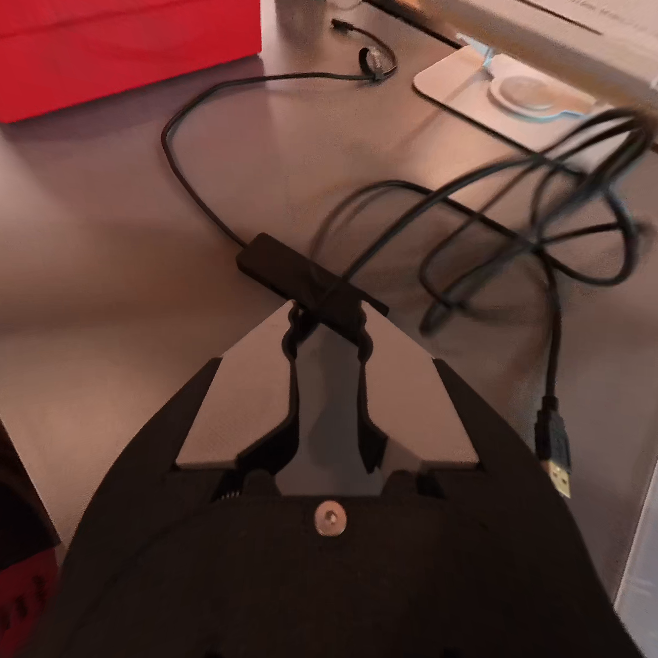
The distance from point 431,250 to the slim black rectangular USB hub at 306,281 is 10.5 cm.
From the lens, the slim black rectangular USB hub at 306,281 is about 18.5 cm away.
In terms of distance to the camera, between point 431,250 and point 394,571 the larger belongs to point 431,250.
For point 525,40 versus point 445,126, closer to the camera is point 525,40.
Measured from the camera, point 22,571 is 18.4 cm away.
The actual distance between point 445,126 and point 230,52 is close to 24.7 cm.
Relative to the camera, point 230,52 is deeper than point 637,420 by 13.2 cm.
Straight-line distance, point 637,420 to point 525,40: 27.4 cm.
